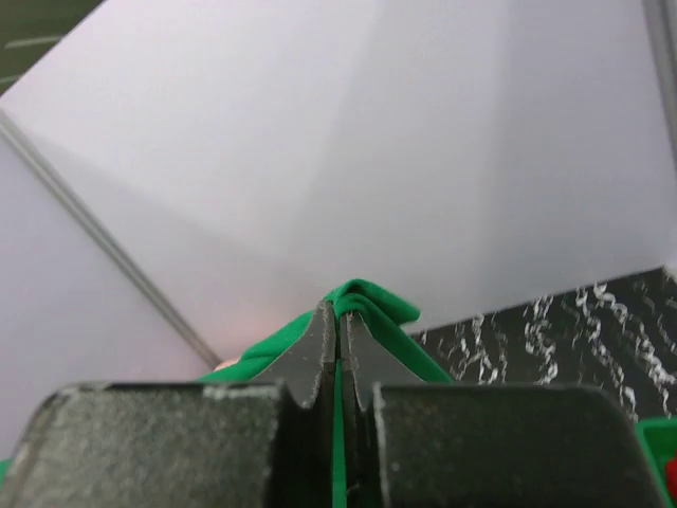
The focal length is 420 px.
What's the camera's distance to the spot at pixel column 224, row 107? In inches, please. 31.3 in
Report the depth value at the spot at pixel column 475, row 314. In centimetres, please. 96.5 cm
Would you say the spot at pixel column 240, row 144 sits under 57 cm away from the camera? No
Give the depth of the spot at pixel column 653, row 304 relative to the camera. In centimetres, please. 74.8 cm
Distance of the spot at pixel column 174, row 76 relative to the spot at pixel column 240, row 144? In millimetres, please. 171 mm
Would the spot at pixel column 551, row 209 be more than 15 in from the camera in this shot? Yes
